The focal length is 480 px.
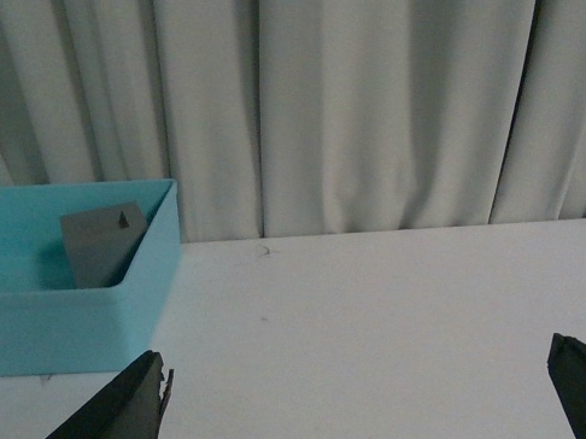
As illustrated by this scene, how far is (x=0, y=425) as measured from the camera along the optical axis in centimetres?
40.6

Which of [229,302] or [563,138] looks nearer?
[229,302]

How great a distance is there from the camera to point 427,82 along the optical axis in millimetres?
587

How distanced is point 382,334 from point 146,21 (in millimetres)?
425

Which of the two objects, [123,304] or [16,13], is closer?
[123,304]

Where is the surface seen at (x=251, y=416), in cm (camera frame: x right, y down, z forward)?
(-3.6, 17.1, 40.6)

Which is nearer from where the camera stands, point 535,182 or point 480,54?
point 480,54

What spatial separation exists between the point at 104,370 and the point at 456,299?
382 mm

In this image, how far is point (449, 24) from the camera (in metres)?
0.548

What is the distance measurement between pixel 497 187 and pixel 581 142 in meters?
0.117

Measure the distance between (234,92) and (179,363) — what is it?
1.039 ft

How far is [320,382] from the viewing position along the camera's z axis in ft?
1.440

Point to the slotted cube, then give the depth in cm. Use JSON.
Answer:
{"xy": [104, 246], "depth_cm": 51.2}

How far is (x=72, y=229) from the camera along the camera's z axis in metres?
0.534

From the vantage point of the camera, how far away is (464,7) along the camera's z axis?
0.533m

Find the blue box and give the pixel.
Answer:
[33, 312]

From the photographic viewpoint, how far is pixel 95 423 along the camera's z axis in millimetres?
74

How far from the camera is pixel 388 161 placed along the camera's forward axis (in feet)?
2.089

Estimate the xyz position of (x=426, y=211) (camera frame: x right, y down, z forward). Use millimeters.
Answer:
(187, -11, 674)
